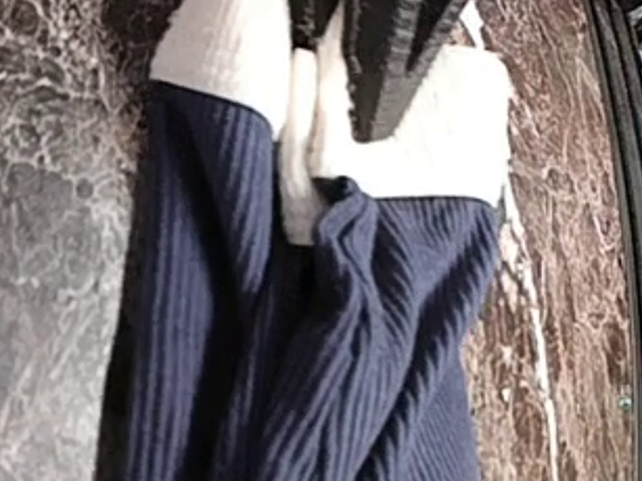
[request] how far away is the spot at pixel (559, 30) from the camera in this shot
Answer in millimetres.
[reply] Roughly 313 millimetres.
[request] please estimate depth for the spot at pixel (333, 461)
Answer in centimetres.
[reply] Roughly 10.1 centimetres.
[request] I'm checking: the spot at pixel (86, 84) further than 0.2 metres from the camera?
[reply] No.
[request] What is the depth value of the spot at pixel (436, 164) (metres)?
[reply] Roughly 0.146 metres.
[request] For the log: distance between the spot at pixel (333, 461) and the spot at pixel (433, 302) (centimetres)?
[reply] Roughly 4.5 centimetres.
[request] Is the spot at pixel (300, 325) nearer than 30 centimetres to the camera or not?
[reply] Yes.
